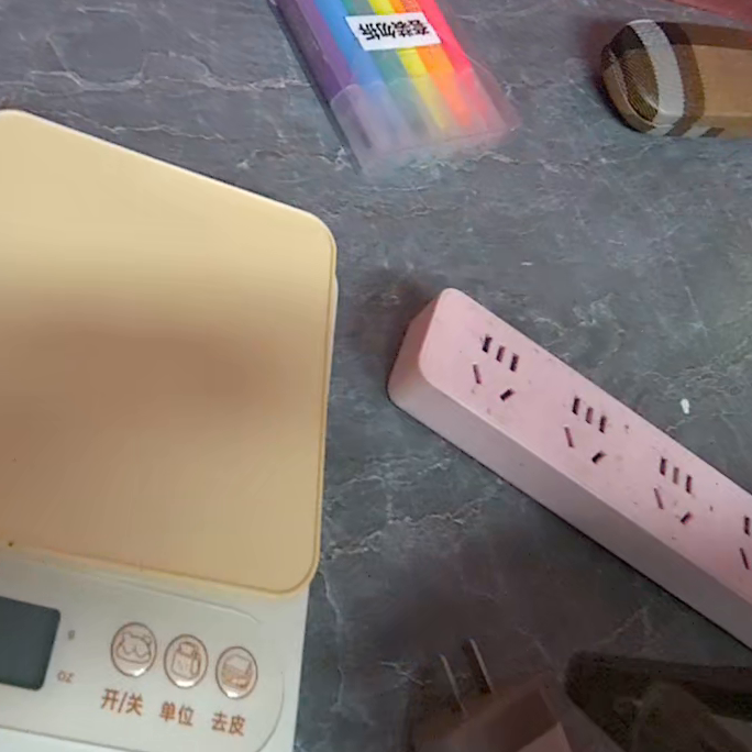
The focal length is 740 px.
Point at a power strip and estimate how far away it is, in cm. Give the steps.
Location: (626, 478)
Edge pixels: (609, 550), (681, 445)
Apparent size = √((681 − 609)² + (550 − 445)²) = 127 px
Physical size ≈ 5.0 cm
Depth = focal length × physical size ÷ apparent size = 740 × 5.0 ÷ 127 = 29.1 cm
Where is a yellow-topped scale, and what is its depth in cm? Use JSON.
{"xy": [88, 364], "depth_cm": 21.2}
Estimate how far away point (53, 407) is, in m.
0.203
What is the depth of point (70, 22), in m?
0.308
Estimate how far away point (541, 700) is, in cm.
23.2
